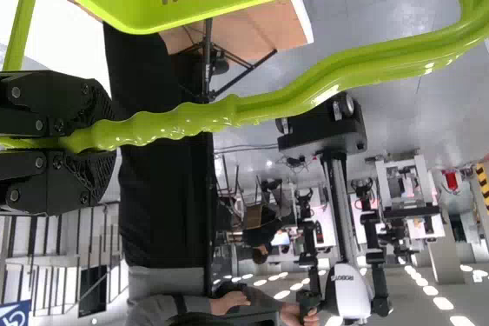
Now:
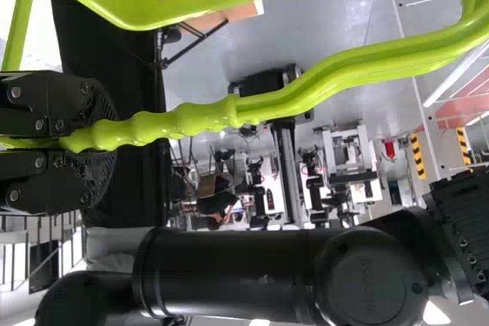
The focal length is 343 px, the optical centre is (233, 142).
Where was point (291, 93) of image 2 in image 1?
moved
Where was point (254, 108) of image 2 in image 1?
moved
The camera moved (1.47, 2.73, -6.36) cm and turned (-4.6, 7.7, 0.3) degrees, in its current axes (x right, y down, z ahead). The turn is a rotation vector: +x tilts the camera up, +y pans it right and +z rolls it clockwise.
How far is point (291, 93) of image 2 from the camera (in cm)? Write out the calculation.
In image 1: it moved, so can't triangulate
Depth by eye: about 14.3 cm
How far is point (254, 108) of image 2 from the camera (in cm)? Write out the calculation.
In image 1: it moved, so can't triangulate
Depth by eye: about 14.4 cm
